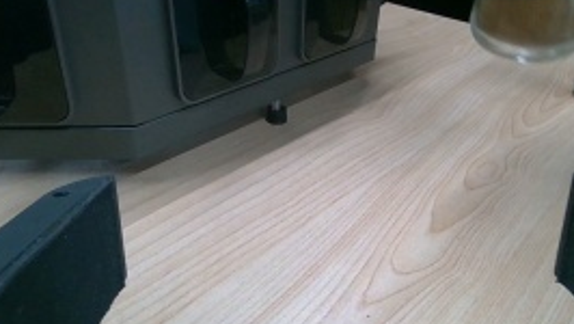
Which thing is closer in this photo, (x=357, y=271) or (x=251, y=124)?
(x=357, y=271)

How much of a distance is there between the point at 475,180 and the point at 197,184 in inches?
6.37

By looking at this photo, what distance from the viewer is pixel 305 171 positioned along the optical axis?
0.895 ft

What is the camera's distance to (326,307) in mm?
186

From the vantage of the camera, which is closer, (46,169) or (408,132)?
(46,169)

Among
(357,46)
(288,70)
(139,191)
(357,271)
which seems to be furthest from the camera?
(357,46)

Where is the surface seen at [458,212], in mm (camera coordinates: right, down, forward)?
(91, 27, 248)

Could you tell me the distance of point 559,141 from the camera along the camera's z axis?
32.9 cm

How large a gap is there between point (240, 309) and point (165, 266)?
0.132 feet

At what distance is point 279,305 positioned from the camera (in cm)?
18.5

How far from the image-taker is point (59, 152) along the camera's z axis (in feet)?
0.781

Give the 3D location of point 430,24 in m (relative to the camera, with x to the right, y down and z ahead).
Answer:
(0.180, -0.172, 0.588)

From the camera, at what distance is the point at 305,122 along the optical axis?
32.8 centimetres

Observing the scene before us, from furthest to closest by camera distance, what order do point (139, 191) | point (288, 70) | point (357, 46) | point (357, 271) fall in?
point (357, 46)
point (288, 70)
point (139, 191)
point (357, 271)

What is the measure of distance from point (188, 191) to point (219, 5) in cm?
9.7

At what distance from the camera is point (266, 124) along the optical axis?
0.320 m

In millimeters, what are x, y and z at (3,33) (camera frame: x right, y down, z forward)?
(-122, -55, 201)

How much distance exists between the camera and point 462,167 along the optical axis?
28.9 centimetres

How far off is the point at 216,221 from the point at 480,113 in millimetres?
236

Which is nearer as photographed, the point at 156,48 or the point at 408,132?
the point at 156,48

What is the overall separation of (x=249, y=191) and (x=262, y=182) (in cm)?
1.1

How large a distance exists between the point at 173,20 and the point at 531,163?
9.26 inches

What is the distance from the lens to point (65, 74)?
0.215 m
